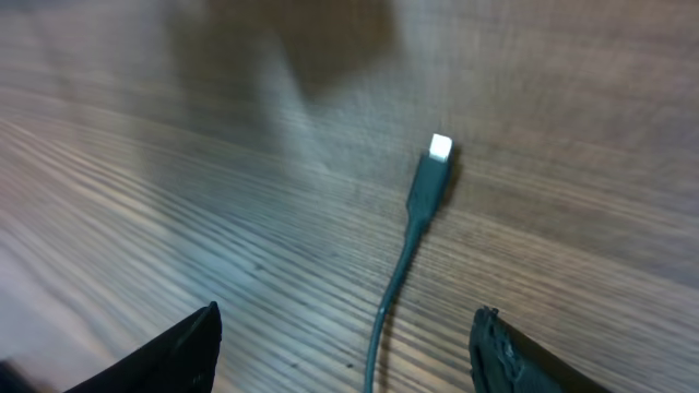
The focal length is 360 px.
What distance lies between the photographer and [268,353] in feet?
0.601

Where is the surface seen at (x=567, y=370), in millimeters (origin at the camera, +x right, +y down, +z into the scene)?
(39, 31, 62)

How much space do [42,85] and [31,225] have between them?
0.356ft

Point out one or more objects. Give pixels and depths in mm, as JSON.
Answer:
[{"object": "metal-tipped plug", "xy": [439, 146], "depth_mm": 132}]

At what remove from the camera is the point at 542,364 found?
0.210 feet

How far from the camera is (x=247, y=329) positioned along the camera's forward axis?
0.614 ft

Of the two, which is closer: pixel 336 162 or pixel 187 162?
pixel 336 162

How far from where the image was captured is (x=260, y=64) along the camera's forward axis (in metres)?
0.161

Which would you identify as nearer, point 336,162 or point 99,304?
point 336,162

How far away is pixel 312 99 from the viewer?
0.501 ft

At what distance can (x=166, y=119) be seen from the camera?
192mm

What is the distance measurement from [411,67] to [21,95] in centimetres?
28.2

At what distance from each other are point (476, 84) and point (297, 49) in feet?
0.251

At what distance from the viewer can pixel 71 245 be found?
0.249 metres

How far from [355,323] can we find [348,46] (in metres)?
0.119

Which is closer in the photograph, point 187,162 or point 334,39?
point 334,39

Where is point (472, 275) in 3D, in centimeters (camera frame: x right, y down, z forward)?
(4.8, 3.0, 13.4)

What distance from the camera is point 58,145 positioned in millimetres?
240
